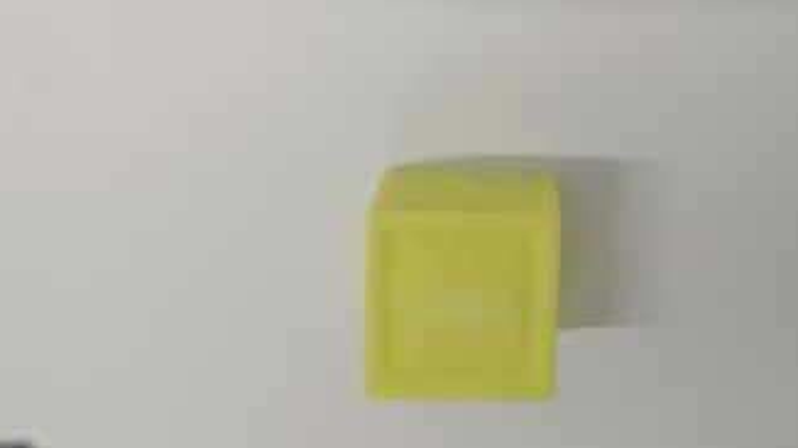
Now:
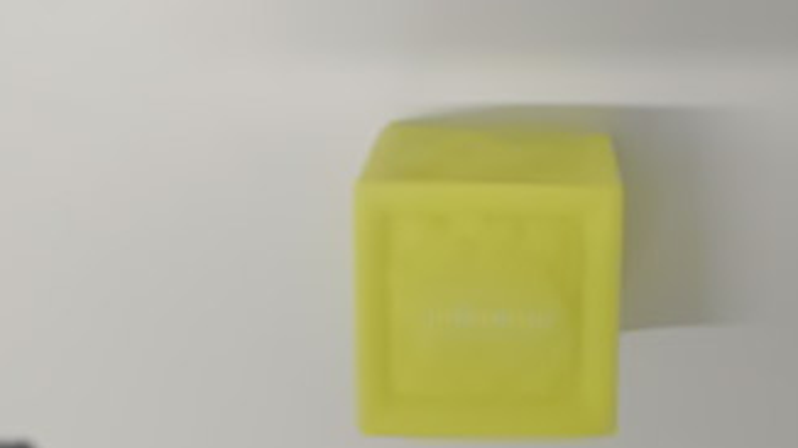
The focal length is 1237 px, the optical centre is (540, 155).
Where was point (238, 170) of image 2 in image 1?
[275, 200]
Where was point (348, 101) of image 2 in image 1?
[360, 150]
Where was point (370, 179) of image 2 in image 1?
[379, 208]
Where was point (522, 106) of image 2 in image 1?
[491, 156]
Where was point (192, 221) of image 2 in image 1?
[238, 239]
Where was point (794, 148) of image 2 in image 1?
[695, 191]
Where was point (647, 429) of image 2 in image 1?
[583, 406]
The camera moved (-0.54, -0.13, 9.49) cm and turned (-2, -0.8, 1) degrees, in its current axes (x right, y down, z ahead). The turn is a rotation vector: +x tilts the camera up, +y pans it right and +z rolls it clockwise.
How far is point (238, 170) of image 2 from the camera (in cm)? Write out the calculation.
Same point in image 1: (275, 200)
Lens distortion: small
With the camera's turn undone = (275, 200) rotated by (2, 0.8, -1) degrees = (294, 161)
Disparity in x = 294 - 238 = 56 px
Pixels from centre = 294 - 540 = -246 px
Depth = (focal length * move right - pixels from centre * move ahead) / disparity = (1237 * (-0.54) - (-246) * 9.49) / 56 = (-667.98 - (-2334.54)) / 56 = 1666.56 / 56 = 29.8 cm
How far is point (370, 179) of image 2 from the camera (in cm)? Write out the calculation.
Same point in image 1: (379, 208)
Lens distortion: small
With the camera's turn undone = (379, 208) rotated by (2, 0.8, -1) degrees = (397, 167)
Disparity in x = 397 - 370 = 27 px
Pixels from centre = 397 - 540 = -143 px
Depth = (focal length * move right - pixels from centre * move ahead) / disparity = (1237 * (-0.54) - (-143) * 9.49) / 27 = (-667.98 - (-1357.07)) / 27 = 689.09 / 27 = 25.5 cm
